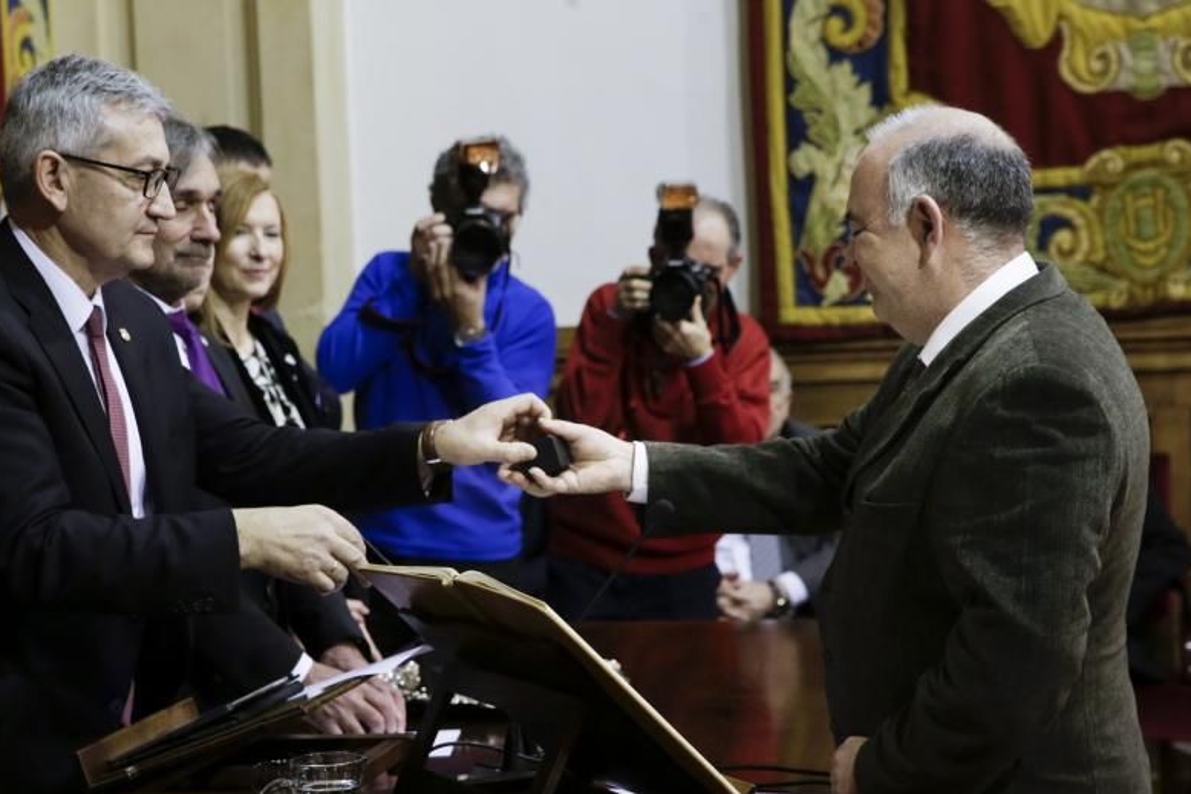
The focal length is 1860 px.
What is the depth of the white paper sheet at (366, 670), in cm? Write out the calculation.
Edges: (302, 689), (429, 652)
True size ≈ 14.9 cm
Size in pixels = √((429 - 302)² + (689 - 652)²) = 132 px
Depth = focal length × true size / size in pixels = 1860 × 14.9 / 132 = 210.0 cm
